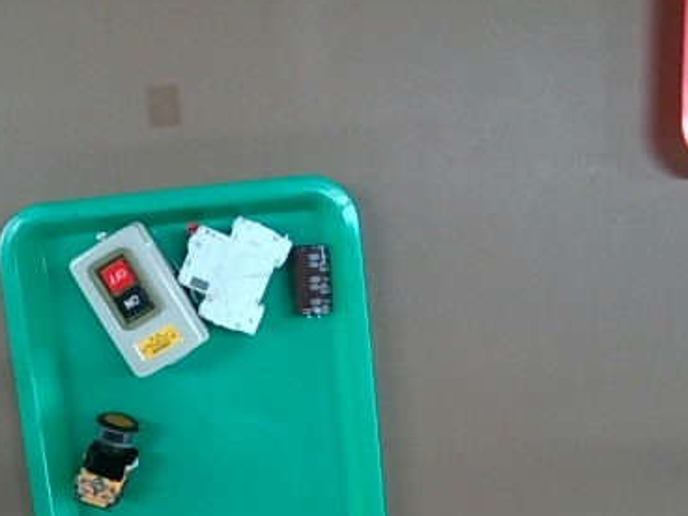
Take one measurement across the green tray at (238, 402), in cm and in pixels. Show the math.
Real size ≈ 26.2 cm
Edge pixels: (21, 425), (375, 388)
Size in pixels = √((375 − 21)² + (425 − 388)²) = 356 px
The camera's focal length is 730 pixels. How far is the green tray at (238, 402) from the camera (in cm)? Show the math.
Distance = focal length × real size / size in pixels = 730 × 26.2 / 356 = 53.7 cm
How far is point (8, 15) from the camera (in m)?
0.527
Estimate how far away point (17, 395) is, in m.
0.535
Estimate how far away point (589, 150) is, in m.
0.537
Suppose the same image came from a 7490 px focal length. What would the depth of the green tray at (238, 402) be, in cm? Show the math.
Distance = focal length × real size / size in pixels = 7490 × 26.2 / 356 = 551.2 cm
